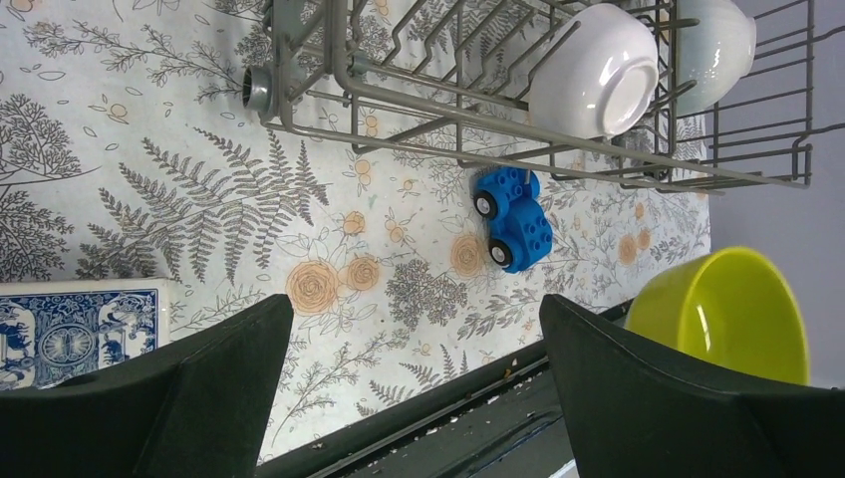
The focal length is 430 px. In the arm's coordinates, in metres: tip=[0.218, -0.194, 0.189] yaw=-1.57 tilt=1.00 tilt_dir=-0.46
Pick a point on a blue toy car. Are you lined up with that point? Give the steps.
Blue toy car: pixel (505, 194)
Where the gripper would land, going straight down: (274, 265)
Error right in the picture ≈ 0.189 m
Error up in the picture ≈ 0.057 m
Picture right, in the arm's axes = (cos(yaw), sin(yaw)) = (cos(-1.57), sin(-1.57)) = (0.001, -1.000)
Picture up, in the arm's axes = (-sin(yaw), cos(yaw)) = (1.000, 0.001)
Move = error right × picture right + error up × picture up = 0.189 × (0.001, -1.000) + 0.057 × (1.000, 0.001) = (0.057, -0.189) m
Target = tip + move = (0.218, -0.194) + (0.057, -0.189) = (0.275, -0.383) m
Length of the move = √(0.057² + (-0.189)²) = 0.197 m
Lined up (within 0.02 m)? 0.197 ≥ 0.02, so no
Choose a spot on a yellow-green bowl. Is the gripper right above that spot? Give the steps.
Yellow-green bowl: pixel (713, 308)
Where the gripper would land, going straight down: (274, 265)
Error right in the picture ≈ 0.210 m
Error up in the picture ≈ -0.022 m
Picture right, in the arm's axes = (cos(yaw), sin(yaw)) = (cos(-1.57), sin(-1.57)) = (0.001, -1.000)
Picture up, in the arm's axes = (-sin(yaw), cos(yaw)) = (1.000, 0.001)
Move = error right × picture right + error up × picture up = 0.210 × (0.001, -1.000) + (-0.022) × (1.000, 0.001) = (-0.022, -0.210) m
Target = tip + move = (0.218, -0.194) + (-0.022, -0.210) = (0.196, -0.404) m
Length of the move = √((-0.022)² + (-0.210)²) = 0.211 m
Lined up (within 0.02 m)? 0.211 ≥ 0.02, so no
